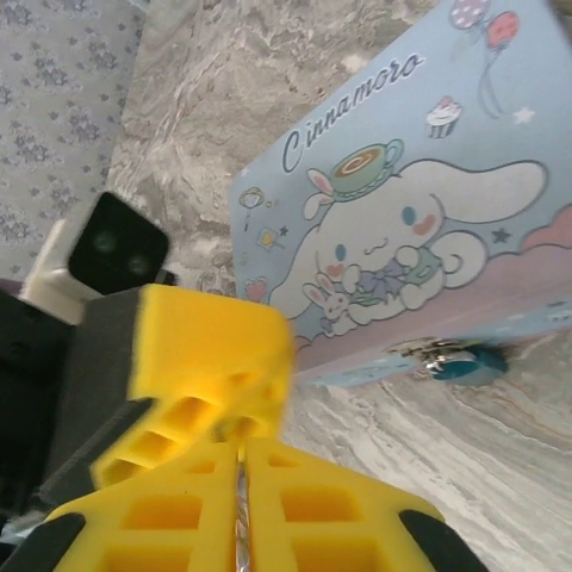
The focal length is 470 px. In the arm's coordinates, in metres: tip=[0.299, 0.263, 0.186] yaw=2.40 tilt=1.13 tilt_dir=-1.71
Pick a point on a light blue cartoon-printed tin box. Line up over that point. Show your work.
Light blue cartoon-printed tin box: pixel (427, 219)
Spot straight below the gripper: (557, 465)
Offset right in the picture ≈ 0.004 m
Offset up in the picture ≈ 0.088 m
Picture right, in the arm's axes = (cos(yaw), sin(yaw)) = (cos(2.40), sin(2.40)) = (-0.737, 0.675)
Picture up, in the arm's axes = (-sin(yaw), cos(yaw)) = (-0.675, -0.737)
Move = offset right × picture right + offset up × picture up = 0.004 × (-0.737, 0.675) + 0.088 × (-0.675, -0.737) = (-0.062, -0.062) m
Goal = tip + move = (0.299, 0.263) + (-0.062, -0.062) = (0.237, 0.201) m
Length of the move = √((-0.062)² + (-0.062)²) = 0.088 m
Lined up already (within 0.02 m)? 0.088 ≥ 0.02, so no
